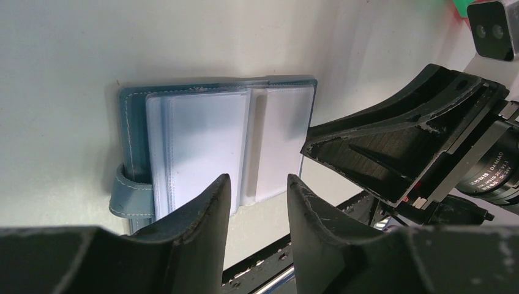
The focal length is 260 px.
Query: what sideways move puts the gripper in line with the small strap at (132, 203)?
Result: Close to 68 mm to the left.
